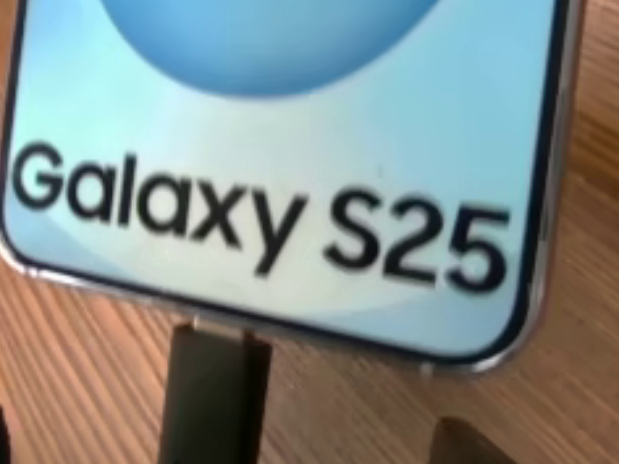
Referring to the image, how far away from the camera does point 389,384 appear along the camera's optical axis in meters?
0.253

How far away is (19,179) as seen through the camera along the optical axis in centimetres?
10.2

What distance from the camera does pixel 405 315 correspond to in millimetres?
85

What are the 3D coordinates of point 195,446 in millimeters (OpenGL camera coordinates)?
(-13, -24, -98)

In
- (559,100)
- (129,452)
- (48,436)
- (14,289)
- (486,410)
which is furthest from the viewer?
(14,289)

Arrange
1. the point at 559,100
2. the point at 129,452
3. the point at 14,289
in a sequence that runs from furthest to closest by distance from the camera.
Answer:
the point at 14,289
the point at 129,452
the point at 559,100

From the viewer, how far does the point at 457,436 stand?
9.0 cm

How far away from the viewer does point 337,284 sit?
87 mm

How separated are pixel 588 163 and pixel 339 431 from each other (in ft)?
0.341

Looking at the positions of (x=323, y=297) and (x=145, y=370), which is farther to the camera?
(x=145, y=370)

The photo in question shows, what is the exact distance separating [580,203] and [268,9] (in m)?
0.159

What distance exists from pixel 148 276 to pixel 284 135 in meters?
0.023

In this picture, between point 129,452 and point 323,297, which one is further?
point 129,452

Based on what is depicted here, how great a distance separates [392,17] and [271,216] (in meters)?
0.024

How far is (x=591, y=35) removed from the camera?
23.3cm

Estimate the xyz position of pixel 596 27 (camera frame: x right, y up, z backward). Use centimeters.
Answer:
(7.6, 5.5, -23.3)

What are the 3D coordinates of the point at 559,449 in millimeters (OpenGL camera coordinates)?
(60, -52, -222)

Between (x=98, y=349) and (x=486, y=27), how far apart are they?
0.906 ft

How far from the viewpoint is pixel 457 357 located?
8.5 cm

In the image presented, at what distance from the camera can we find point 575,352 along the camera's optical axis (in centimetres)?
22.3

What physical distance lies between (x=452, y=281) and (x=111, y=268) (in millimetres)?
39

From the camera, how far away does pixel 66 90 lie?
0.323 feet

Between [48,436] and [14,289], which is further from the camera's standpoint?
[14,289]
